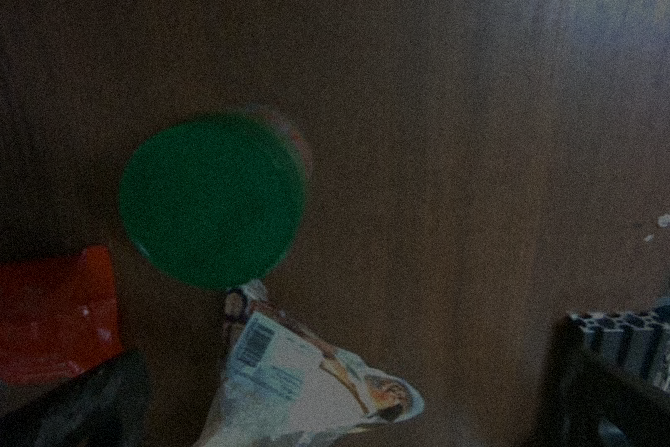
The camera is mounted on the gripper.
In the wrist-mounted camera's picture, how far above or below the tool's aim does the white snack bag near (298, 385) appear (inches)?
down: 4.4 inches

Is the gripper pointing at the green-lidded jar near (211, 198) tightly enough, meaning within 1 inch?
no

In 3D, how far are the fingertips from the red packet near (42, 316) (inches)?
8.7 inches

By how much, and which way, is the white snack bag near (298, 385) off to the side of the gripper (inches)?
left: 1.5 inches

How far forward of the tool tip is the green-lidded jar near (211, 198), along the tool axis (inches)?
2.7 inches

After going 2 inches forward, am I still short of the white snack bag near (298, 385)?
yes

